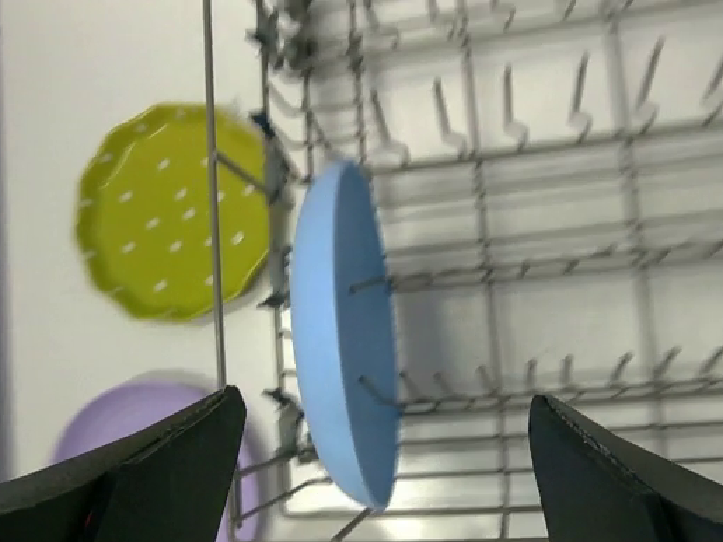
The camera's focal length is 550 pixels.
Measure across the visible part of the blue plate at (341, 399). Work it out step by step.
Real size ≈ 16.6 cm
Edge pixels: (329, 166), (357, 500)
Size in pixels = sqrt((357 - 329)^2 + (500 - 166)^2) = 335 px
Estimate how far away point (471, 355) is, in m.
0.441
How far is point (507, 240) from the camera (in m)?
0.440
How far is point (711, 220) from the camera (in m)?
0.414
